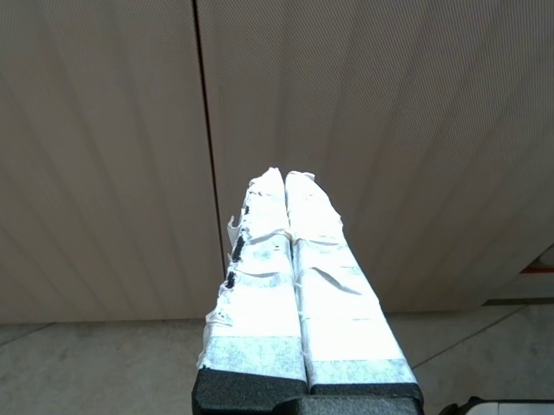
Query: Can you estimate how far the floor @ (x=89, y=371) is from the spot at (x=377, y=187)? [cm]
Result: I get 56.3cm.
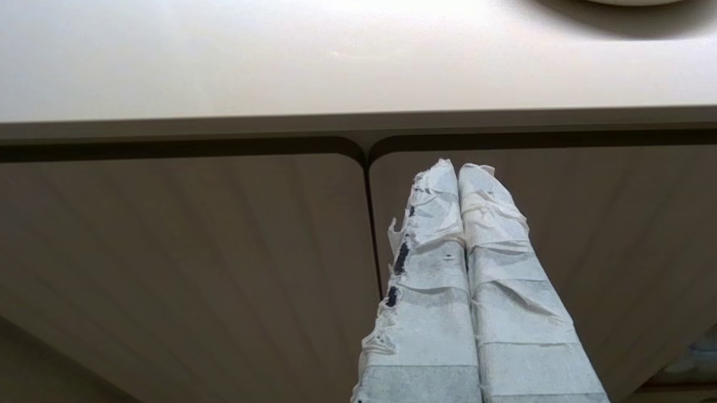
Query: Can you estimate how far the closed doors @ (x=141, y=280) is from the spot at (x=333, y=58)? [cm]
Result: I get 30.7cm.
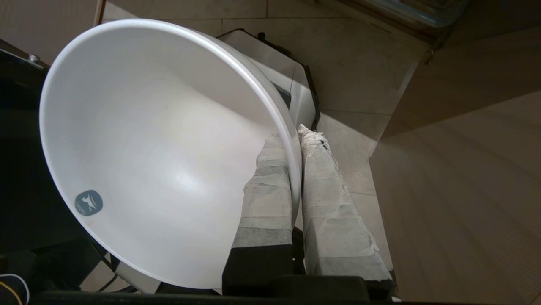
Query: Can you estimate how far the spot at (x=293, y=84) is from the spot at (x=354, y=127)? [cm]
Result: I get 36.7cm.
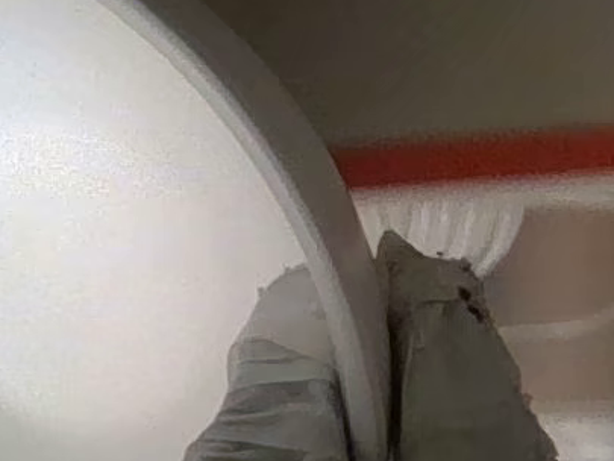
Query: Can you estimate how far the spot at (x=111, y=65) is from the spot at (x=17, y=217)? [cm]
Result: I get 3.3cm.
